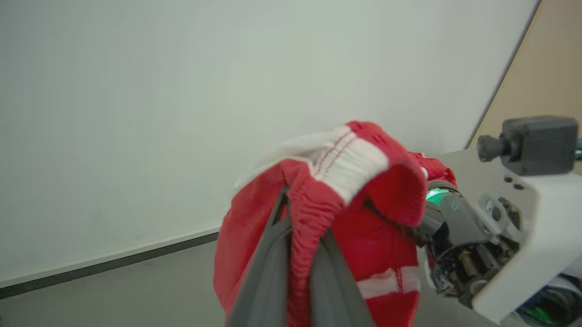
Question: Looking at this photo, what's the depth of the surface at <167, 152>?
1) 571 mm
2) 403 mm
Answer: 1) 571 mm

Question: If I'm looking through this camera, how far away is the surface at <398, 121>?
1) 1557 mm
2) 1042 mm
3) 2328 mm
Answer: 2) 1042 mm

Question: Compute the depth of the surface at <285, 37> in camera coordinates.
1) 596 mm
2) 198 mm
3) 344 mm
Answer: 1) 596 mm

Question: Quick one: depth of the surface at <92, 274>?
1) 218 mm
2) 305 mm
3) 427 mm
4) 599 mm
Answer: 4) 599 mm

